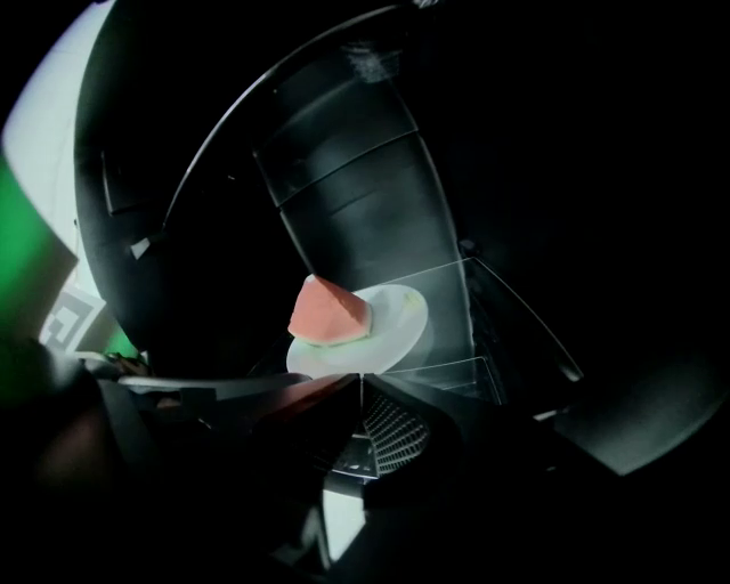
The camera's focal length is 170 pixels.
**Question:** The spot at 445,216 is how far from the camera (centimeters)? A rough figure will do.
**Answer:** Approximately 24 centimeters.

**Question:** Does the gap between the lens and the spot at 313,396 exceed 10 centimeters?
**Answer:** No

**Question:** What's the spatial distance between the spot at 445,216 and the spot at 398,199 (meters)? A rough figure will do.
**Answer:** I'd say 0.08 meters.

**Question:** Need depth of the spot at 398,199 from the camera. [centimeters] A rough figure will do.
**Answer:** It's 24 centimeters away.

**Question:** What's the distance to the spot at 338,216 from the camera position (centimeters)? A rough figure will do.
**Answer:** I'd estimate 28 centimeters.

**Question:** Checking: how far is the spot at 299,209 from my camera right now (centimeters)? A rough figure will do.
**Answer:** 28 centimeters or so.

